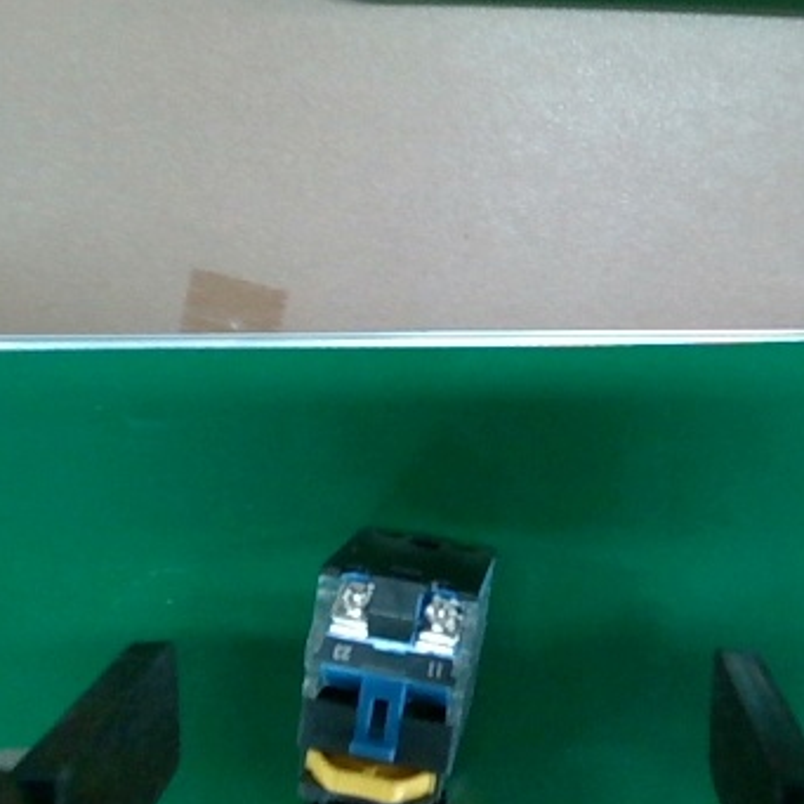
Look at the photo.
- What's the range from the camera to the yellow button at x=387, y=703, in centimeters? Answer in a sentence.
- The yellow button at x=387, y=703 is at a depth of 15.0 centimetres.
